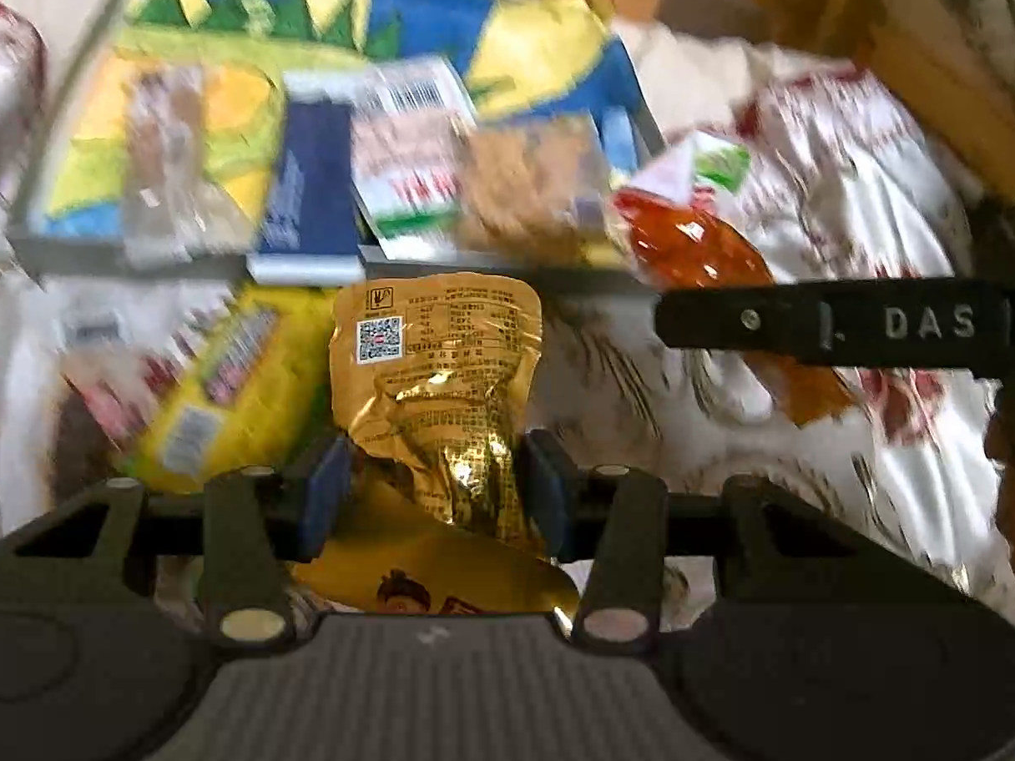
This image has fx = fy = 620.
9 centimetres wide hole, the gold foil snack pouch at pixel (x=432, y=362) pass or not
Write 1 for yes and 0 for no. 1
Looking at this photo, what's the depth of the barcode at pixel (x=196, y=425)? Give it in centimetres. I'd say 21.0 centimetres.
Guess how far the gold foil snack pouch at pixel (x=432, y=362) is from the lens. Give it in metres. Roughly 0.162 metres from the viewpoint.
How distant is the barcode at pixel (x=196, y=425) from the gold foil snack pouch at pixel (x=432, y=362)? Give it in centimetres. ~10.3 centimetres
